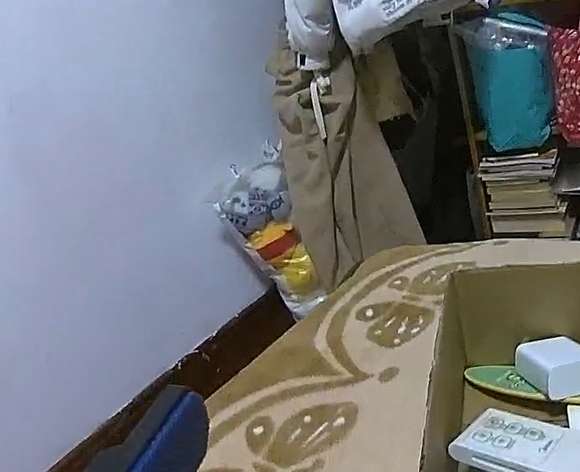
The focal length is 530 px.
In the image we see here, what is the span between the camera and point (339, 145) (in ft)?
4.16

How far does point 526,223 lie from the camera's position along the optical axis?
1225 millimetres

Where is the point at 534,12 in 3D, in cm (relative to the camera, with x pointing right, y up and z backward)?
(53.4, 52.3, -104.9)

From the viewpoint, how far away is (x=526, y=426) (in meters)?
0.30

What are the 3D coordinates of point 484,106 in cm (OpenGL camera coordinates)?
(43.8, 30.4, -114.2)

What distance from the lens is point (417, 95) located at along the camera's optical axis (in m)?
1.33

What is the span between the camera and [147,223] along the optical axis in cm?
128.0

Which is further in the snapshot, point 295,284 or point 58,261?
point 295,284

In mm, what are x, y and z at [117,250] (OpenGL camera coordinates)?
(-418, -33, -1228)

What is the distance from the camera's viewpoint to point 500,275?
394 mm

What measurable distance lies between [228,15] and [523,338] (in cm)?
128.8

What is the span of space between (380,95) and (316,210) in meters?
0.32

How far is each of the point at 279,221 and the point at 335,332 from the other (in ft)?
2.52

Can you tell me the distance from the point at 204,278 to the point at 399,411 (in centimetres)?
99.9

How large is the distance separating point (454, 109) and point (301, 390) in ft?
3.27

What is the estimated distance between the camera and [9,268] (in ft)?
3.41

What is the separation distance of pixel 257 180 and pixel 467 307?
1.03 metres

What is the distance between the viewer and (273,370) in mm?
583

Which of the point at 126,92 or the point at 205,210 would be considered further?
the point at 205,210

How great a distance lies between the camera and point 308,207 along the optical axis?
1314 millimetres

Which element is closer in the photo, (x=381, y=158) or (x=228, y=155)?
(x=381, y=158)

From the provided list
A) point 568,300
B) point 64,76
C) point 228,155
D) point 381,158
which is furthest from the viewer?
point 228,155

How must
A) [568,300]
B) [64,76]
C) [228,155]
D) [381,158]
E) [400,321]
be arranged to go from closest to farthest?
[568,300] → [400,321] → [64,76] → [381,158] → [228,155]
